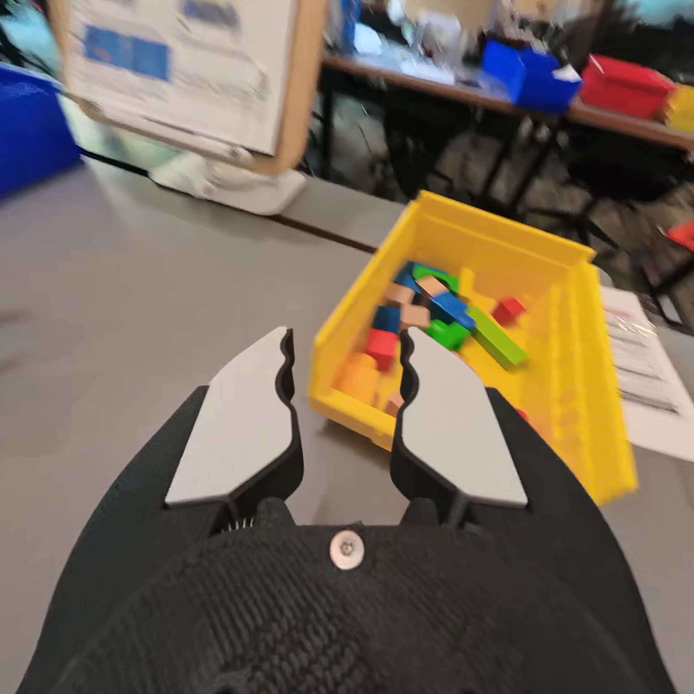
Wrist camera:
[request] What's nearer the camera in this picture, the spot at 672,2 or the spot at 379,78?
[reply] the spot at 379,78
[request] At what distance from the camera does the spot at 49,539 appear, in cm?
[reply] about 20.0 cm
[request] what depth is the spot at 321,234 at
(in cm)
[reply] about 46.4 cm
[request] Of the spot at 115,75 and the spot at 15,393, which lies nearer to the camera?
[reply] the spot at 15,393
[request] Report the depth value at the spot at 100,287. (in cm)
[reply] about 33.7 cm
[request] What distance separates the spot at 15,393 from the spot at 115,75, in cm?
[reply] about 39.5 cm
